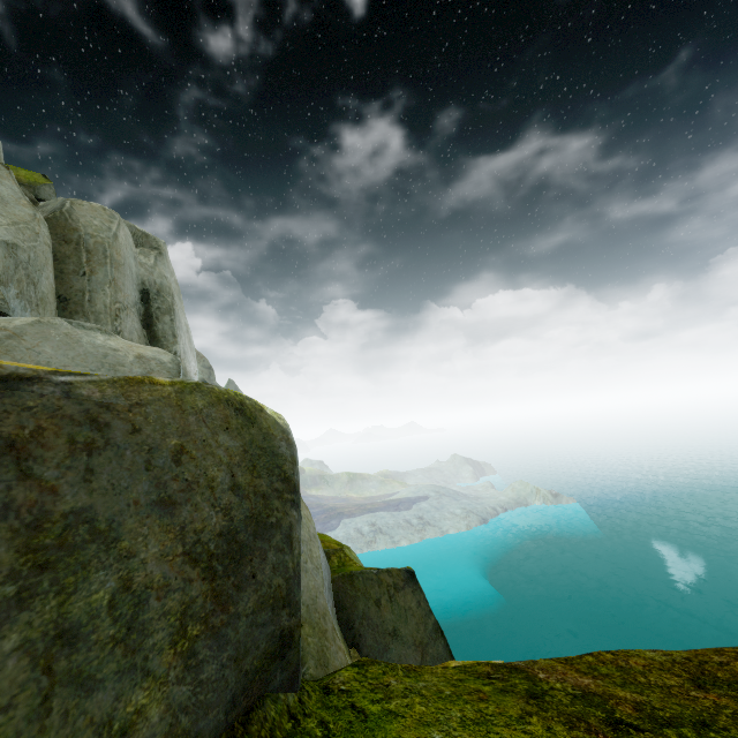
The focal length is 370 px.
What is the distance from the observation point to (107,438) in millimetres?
1051

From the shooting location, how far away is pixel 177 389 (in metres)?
1.33

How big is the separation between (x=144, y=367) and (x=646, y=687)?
6.00m

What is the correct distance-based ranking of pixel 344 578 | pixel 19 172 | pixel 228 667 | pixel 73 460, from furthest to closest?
pixel 19 172 > pixel 344 578 > pixel 228 667 > pixel 73 460

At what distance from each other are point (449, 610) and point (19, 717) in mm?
45839

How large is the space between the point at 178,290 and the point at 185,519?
58.2ft

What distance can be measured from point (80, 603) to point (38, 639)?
0.28 ft

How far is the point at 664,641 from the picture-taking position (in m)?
39.0

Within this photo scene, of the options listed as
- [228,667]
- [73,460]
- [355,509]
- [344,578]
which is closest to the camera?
[73,460]

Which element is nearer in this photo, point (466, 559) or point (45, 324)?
point (45, 324)

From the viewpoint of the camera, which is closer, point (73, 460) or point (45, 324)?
point (73, 460)

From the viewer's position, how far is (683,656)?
193 centimetres

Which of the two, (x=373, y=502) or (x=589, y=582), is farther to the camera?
(x=373, y=502)

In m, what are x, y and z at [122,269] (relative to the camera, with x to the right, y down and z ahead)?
(-7.03, -2.85, 10.53)

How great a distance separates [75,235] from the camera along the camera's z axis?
933 centimetres

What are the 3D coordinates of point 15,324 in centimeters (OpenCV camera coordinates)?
(-443, -56, 462)

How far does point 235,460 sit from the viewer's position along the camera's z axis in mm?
1393

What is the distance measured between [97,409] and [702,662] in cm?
291

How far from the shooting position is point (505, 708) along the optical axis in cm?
134

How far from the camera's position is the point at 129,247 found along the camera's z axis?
1159cm

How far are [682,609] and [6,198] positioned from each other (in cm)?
6535

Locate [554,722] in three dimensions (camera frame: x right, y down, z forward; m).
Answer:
(0.63, 1.21, 1.26)

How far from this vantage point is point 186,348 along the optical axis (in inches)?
555
